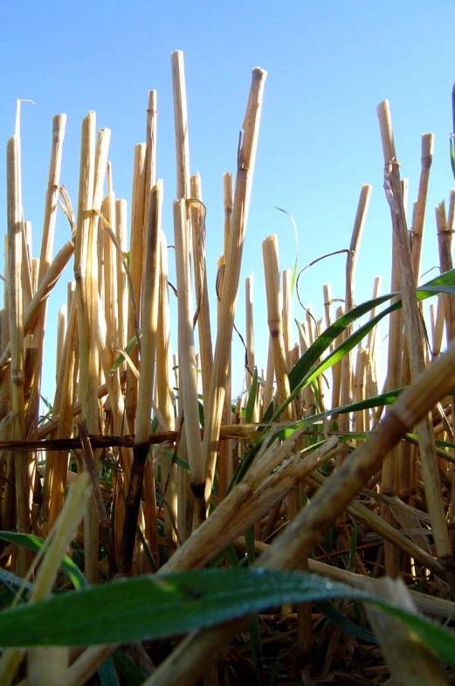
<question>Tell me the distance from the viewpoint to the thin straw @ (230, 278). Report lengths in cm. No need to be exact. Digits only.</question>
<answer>33</answer>
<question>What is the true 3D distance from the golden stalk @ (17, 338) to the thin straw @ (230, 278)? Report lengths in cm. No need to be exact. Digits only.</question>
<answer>10</answer>
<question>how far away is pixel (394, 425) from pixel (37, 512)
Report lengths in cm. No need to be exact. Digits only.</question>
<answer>21</answer>
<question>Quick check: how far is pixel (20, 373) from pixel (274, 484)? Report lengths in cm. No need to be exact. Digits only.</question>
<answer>15</answer>
